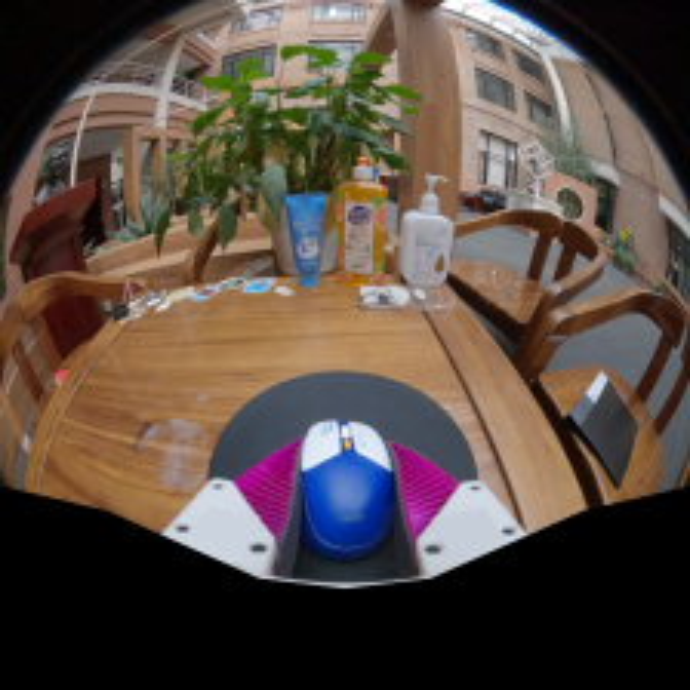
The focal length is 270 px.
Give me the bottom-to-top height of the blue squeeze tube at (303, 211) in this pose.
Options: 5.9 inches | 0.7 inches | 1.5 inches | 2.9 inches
5.9 inches
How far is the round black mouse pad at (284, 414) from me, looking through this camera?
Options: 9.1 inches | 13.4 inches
9.1 inches
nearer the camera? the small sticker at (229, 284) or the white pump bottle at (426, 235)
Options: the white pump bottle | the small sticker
the white pump bottle
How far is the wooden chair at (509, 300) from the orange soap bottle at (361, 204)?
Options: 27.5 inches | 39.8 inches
27.5 inches
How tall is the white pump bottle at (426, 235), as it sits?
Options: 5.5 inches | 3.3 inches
5.5 inches
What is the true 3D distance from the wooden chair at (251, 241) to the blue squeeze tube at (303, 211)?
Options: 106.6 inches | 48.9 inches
48.9 inches
